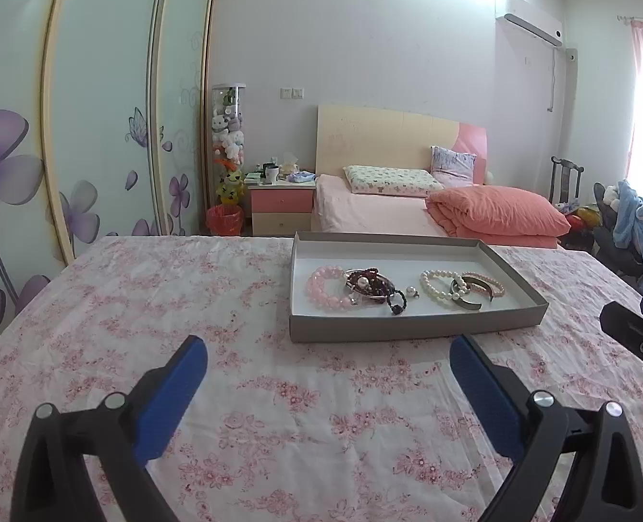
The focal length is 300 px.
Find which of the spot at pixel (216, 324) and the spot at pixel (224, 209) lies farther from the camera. spot at pixel (224, 209)
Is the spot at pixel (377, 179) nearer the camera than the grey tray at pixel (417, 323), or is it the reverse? grey tray at pixel (417, 323)
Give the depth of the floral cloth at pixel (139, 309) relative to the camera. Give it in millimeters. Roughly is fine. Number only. 311
